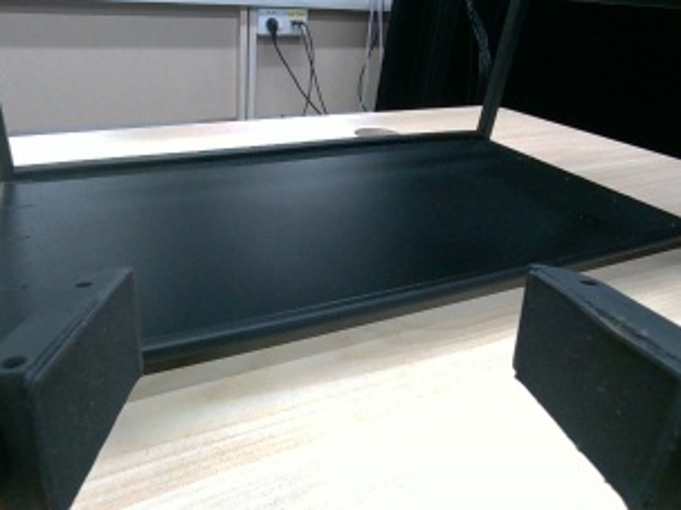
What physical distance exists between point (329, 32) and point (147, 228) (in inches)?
56.83

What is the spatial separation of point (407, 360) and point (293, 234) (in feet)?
0.28

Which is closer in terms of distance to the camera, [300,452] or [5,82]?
[300,452]

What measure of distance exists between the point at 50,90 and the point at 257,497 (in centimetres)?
136.5

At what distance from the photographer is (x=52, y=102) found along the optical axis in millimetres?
1187

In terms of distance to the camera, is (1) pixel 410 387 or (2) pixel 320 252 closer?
(1) pixel 410 387

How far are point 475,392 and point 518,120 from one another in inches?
17.87

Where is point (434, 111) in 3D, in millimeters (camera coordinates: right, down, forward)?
(102, -157, 548)

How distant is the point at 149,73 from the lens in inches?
50.17

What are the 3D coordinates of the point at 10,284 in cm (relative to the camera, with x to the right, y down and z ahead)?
(-12.1, 1.1, 16.7)

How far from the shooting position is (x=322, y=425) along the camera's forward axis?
0.14m

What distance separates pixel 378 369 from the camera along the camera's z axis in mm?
164

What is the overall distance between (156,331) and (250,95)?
54.38 inches

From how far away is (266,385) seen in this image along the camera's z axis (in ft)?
0.49

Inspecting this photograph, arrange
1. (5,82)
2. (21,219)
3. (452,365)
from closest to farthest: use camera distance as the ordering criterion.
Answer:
(452,365) → (21,219) → (5,82)

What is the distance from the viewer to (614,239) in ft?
0.86

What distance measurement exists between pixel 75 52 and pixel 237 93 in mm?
445

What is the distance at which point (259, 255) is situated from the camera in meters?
0.21

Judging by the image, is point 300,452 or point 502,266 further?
point 502,266

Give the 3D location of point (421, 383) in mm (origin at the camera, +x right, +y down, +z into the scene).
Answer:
(26, 42, 161)

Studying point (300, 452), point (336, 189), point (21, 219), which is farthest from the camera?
point (336, 189)

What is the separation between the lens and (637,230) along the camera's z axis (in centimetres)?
27.5

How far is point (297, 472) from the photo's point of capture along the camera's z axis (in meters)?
0.12
